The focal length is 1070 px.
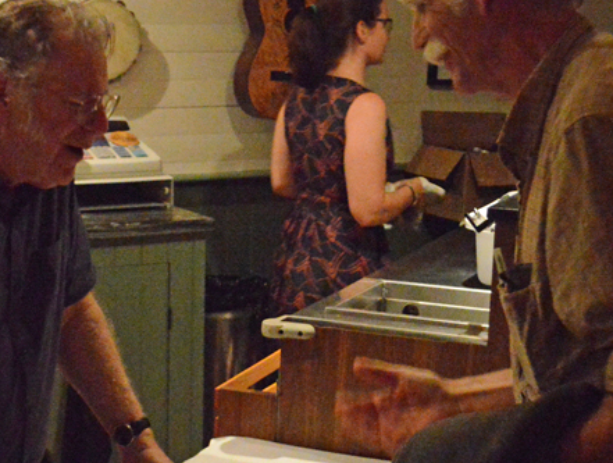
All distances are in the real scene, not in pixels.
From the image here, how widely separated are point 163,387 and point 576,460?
3.13 metres

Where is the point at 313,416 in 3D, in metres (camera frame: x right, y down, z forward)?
(0.01, 0.39, 2.23)

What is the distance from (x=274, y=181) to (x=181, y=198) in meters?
1.20

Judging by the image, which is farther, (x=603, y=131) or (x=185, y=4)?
(x=185, y=4)

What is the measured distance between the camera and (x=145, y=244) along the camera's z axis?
3.97m

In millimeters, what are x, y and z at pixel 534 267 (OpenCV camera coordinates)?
(240, 38, 1127)

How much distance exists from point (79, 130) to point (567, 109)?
1034mm

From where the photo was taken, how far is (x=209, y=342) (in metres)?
4.44

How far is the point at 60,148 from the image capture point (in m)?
1.88

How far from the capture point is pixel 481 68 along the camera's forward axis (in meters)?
1.29

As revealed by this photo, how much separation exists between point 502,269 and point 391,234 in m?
4.42

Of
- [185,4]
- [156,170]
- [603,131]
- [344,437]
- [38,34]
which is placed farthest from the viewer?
[185,4]

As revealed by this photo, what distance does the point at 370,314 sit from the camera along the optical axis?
91.0 inches

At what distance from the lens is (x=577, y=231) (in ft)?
3.41

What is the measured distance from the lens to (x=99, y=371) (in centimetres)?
219

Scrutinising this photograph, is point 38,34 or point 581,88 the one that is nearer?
point 581,88

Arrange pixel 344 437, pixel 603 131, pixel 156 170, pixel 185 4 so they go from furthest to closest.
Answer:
pixel 185 4 > pixel 156 170 > pixel 344 437 > pixel 603 131

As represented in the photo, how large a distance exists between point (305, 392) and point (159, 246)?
187cm

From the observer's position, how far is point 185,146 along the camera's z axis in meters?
5.13

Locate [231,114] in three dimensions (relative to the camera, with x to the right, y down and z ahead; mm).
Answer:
(-367, -569, 5230)

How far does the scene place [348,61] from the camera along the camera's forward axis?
12.0 feet

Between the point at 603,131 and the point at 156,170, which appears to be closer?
the point at 603,131

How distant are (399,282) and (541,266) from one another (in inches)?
63.5
